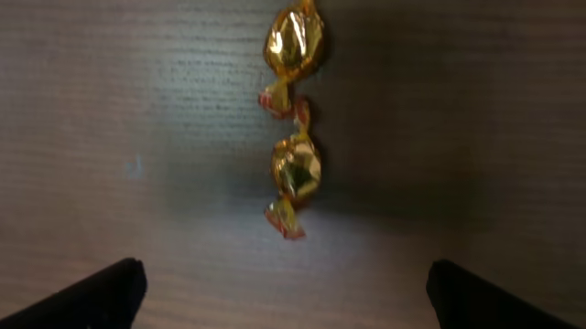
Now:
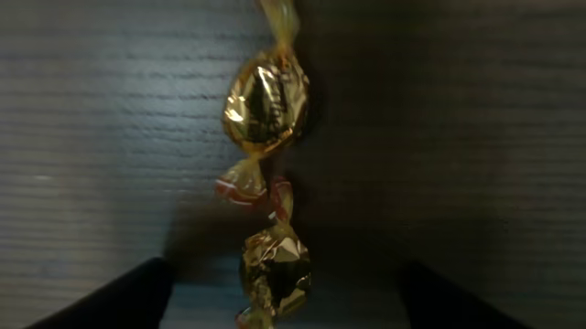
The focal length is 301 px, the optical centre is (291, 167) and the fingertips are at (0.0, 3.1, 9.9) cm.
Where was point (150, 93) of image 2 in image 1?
[210, 36]
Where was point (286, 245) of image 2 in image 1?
[303, 146]
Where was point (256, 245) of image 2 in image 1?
[282, 147]
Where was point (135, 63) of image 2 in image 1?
[200, 14]
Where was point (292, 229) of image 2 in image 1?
[308, 136]
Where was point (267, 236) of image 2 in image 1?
[290, 139]
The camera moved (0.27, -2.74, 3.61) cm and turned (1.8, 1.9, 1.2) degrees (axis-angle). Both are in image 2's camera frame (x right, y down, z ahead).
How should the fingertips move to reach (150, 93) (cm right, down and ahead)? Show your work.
In image 1: (210, 36)
Lens distortion: small
Corrected for the turn = (210, 36) rotated by (-1.8, -1.9, -1.2) degrees = (198, 48)
Parallax in x = 198 - 150 = 48 px
Pixels from centre = 198 - 291 = -93 px
Depth = (focal length * move right - pixels from centre * move ahead) / parallax = (301 * 0.27 - (-93) * 3.61) / 48 = (81.27 - (-335.73)) / 48 = 417 / 48 = 8.7 cm
Right of the camera = (x - centre x) * depth / focal length = (150 - 291) * 8.7 / 301 = -4.1 cm
Down from the camera = (y - centre y) * depth / focal length = (93 - 167) * 8.7 / 301 = -2.1 cm
From the fingertips = (right, down, depth) - fingertips = (-4.1, -2.1, 8.7) - (0.0, 3.1, 9.9) = (-4.1, -5.2, -1.2) cm
Is that point where the fingertips would close? no
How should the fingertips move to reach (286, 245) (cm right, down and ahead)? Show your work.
In image 1: (303, 146)
Lens distortion: small
Corrected for the turn = (303, 146) rotated by (-1.8, -1.9, -1.2) degrees = (293, 155)
Parallax in y = 155 - 245 = -90 px
Pixels from centre = 155 - 167 = -12 px
Depth = (focal length * move down - pixels from centre * move ahead) / parallax = (301 * (-2.74) - (-12) * 3.61) / (-90) = (-824.74 - (-43.32)) / (-90) = -781.42 / (-90) = 8.7 cm
Right of the camera = (x - centre x) * depth / focal length = (286 - 291) * 8.7 / 301 = -0.1 cm
Down from the camera = (y - centre y) * depth / focal length = (245 - 167) * 8.7 / 301 = 2.3 cm
From the fingertips = (right, down, depth) - fingertips = (-0.1, 2.3, 8.7) - (0.0, 3.1, 9.9) = (-0.1, -0.8, -1.2) cm
Is that point where the fingertips would close? maybe
